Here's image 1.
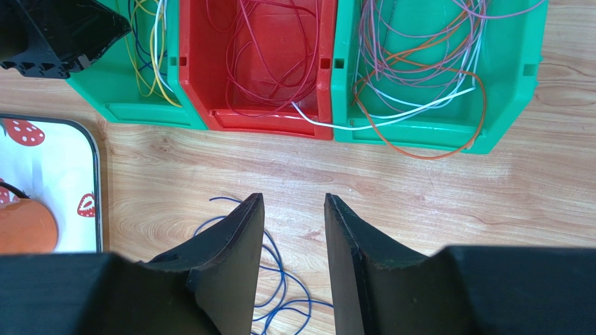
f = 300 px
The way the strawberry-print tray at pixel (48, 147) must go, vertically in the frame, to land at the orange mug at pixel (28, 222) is down.
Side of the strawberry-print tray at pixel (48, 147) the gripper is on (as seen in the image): right
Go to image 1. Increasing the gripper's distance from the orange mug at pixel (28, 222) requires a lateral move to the right.
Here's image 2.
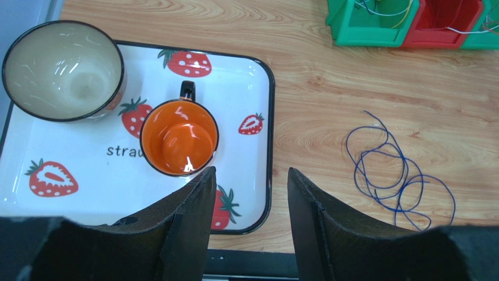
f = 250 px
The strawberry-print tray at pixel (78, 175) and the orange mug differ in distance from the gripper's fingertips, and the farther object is the strawberry-print tray.
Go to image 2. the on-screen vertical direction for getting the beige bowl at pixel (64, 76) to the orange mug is down
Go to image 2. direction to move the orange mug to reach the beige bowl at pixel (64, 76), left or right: left
